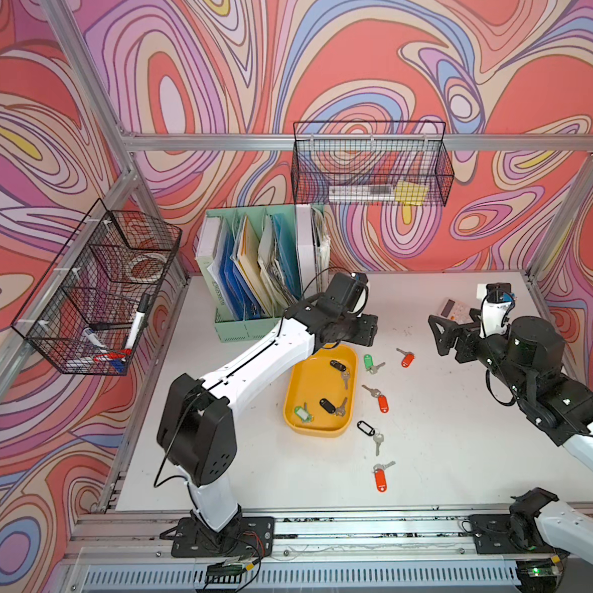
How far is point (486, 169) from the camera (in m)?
1.000
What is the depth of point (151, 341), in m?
1.078
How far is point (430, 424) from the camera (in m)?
0.904
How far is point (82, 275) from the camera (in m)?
0.744
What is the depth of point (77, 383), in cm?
78.6
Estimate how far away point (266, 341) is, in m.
0.550
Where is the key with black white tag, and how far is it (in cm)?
(361, 425), 90.2 cm
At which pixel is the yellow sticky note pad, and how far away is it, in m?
(406, 191), 0.931 m
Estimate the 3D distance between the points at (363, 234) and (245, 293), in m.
0.419
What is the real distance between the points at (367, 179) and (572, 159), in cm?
53.8
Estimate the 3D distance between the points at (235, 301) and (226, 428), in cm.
58.1
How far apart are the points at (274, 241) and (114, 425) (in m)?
0.603
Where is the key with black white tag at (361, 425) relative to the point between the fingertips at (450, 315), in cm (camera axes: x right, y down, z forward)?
-16.3, 27.3, 18.3
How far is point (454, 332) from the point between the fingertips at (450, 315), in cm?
10.1
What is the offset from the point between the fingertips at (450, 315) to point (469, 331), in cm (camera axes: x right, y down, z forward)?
0.1, 2.5, -10.4
